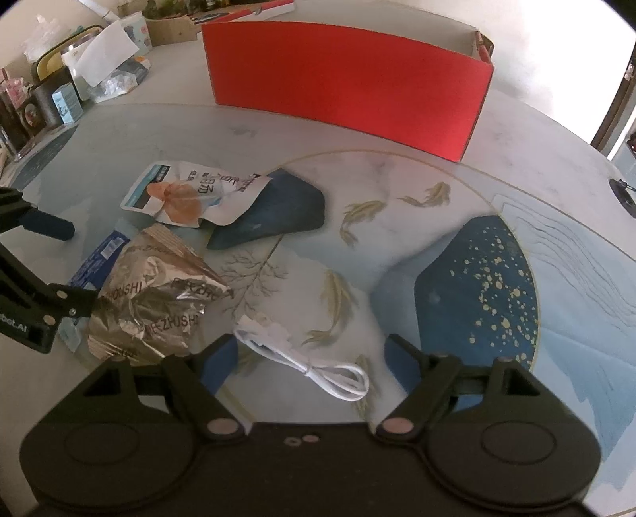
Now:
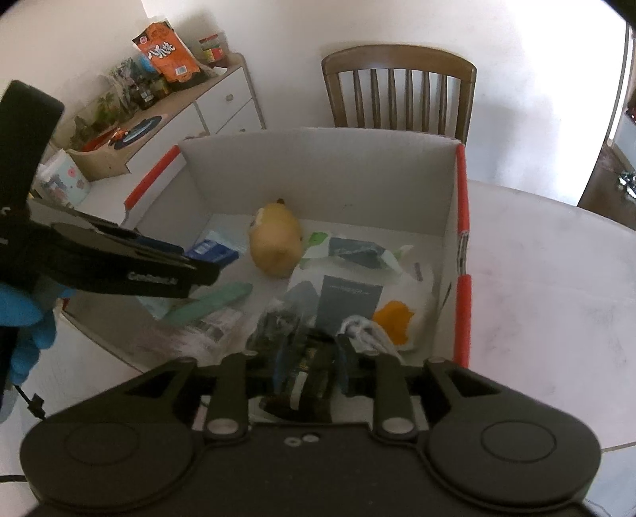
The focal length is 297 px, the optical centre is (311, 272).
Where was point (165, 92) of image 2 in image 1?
[226, 3]
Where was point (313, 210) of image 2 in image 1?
hidden
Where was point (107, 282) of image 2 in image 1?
on the gripper
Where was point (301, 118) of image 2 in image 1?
hidden
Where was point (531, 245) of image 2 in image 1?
[520, 115]
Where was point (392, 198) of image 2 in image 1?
hidden
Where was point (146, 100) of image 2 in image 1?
[209, 4]
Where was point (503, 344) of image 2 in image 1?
[504, 139]
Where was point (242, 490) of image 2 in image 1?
on the gripper
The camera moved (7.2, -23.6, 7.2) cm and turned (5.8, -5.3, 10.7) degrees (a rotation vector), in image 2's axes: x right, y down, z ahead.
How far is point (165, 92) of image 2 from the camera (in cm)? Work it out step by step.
Match in image 1: (226, 3)
Lens distortion: too large to triangulate
Depth ≈ 73.8 cm
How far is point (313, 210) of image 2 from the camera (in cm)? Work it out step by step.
Match in image 1: hidden, so can't triangulate
Depth ≈ 29.7 cm
